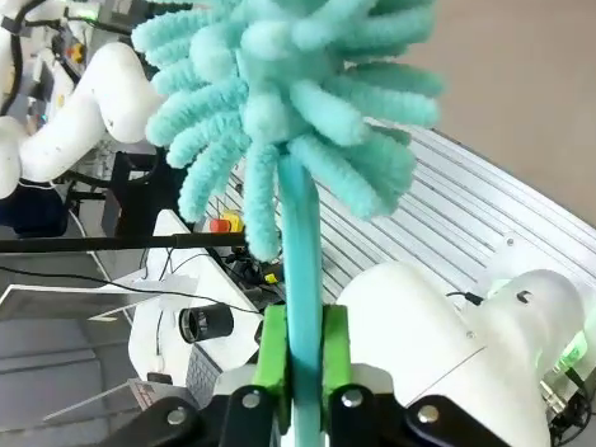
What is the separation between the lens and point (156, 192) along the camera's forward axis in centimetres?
231.9

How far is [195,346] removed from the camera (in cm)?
112.7

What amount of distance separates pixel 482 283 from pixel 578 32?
1.368 ft

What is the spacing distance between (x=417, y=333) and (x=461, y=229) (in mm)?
403

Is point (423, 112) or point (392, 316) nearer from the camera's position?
point (423, 112)

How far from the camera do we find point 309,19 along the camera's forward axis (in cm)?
8.7

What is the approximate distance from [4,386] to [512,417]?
3.973 meters

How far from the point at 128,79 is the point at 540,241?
2.671 ft

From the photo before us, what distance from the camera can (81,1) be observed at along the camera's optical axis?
2.145 meters

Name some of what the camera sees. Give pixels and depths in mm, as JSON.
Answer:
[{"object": "teal duster", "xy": [284, 53], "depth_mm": 88}]

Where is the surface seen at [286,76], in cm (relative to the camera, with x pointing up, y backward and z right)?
(3.0, -9.2, -0.2)

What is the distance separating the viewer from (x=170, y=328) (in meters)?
1.219

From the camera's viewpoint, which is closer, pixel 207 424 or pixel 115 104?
pixel 207 424

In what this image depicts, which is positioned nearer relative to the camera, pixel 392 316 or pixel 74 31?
pixel 392 316

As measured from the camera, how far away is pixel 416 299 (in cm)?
40.6

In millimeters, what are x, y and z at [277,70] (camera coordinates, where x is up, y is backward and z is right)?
(31, -91, -4)

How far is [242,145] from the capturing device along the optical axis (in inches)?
4.11

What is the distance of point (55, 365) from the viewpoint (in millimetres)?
3516
